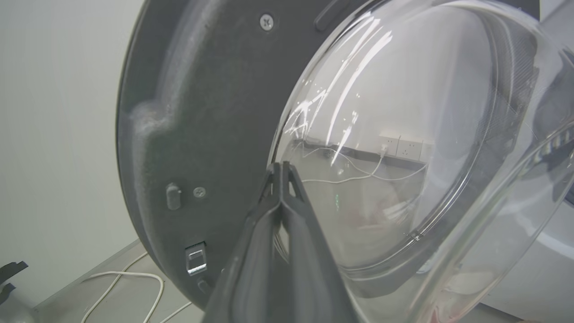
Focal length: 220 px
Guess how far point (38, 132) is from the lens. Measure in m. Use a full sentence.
Point (38, 132) is at a depth of 0.478 metres.
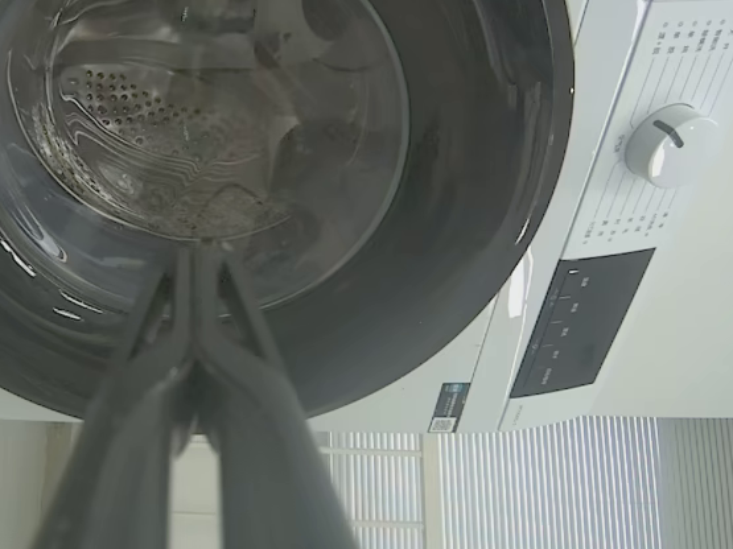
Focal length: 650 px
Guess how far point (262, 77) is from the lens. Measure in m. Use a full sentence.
Point (262, 77) is at a depth of 0.452 metres.
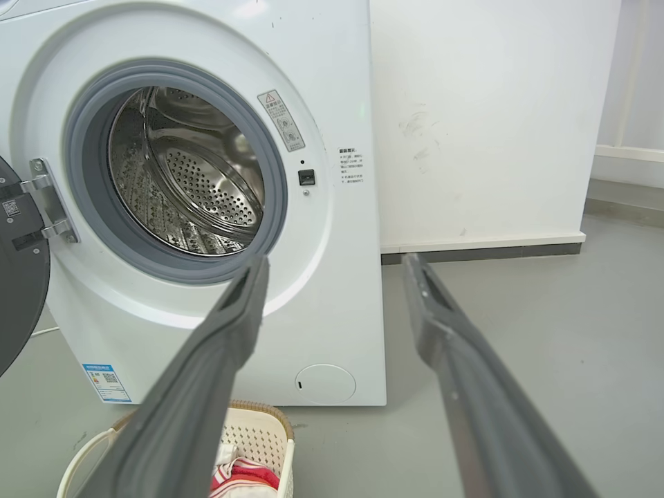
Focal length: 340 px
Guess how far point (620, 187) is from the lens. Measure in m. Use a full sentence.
Point (620, 187) is at a depth of 1.376 metres.
